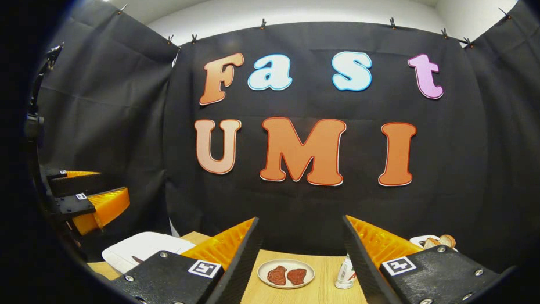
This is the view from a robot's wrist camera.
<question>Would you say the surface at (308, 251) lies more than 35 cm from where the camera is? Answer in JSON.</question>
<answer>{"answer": true}</answer>
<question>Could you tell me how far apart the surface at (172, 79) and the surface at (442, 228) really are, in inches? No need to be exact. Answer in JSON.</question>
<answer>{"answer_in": 74}</answer>
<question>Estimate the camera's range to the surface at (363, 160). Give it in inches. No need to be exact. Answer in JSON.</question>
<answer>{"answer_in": 28}</answer>
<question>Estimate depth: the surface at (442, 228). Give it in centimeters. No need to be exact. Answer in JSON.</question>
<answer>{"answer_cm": 55}</answer>
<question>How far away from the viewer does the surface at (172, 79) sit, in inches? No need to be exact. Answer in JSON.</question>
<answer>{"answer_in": 42}</answer>
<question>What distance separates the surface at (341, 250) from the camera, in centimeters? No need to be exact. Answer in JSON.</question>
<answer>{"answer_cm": 72}</answer>
